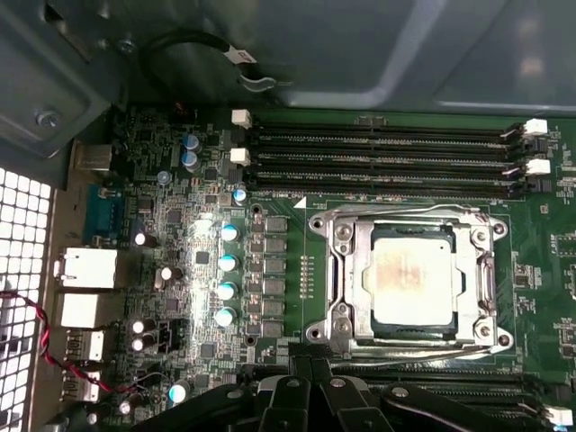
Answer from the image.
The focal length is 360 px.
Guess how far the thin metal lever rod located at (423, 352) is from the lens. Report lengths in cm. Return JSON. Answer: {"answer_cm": 17.4}
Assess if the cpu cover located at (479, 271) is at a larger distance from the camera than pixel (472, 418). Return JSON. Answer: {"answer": true}
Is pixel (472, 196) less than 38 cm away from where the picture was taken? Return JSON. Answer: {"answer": true}
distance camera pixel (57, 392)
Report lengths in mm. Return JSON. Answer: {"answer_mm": 155}
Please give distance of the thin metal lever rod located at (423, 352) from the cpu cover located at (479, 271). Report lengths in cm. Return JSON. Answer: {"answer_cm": 4.9}
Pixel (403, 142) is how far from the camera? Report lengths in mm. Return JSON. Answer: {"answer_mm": 190}
